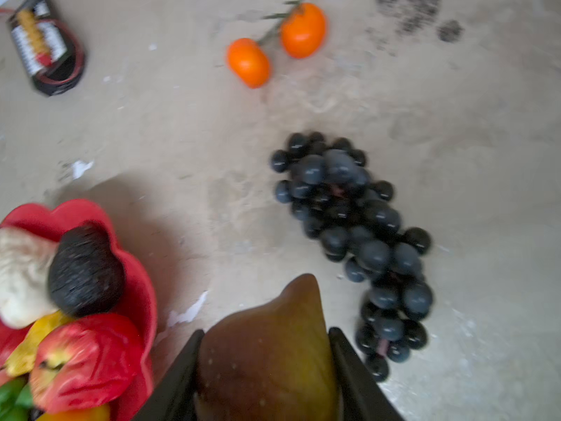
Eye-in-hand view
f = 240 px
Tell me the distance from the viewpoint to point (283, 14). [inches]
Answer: From the lens, point (283, 14) is about 9.7 in away.
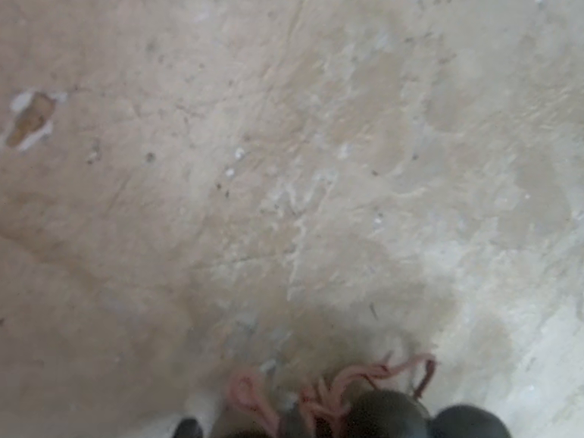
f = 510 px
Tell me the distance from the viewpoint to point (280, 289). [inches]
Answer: From the lens, point (280, 289) is about 4.4 in away.
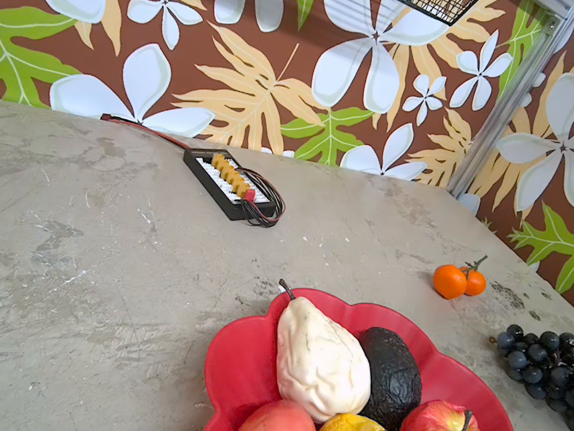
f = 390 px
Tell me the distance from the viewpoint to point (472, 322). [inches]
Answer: From the lens, point (472, 322) is about 19.2 in away.
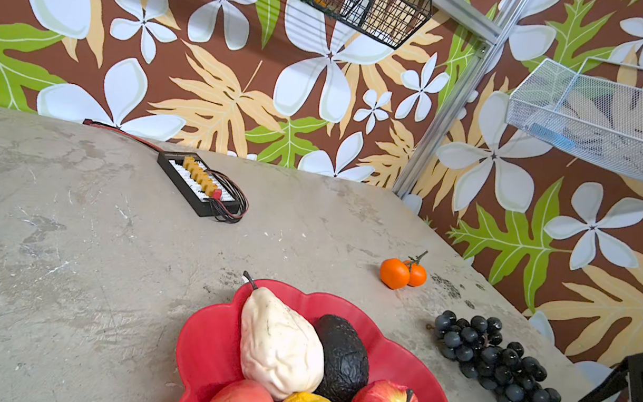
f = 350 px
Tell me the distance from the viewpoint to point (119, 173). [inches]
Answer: From the lens, point (119, 173) is about 17.9 in away.
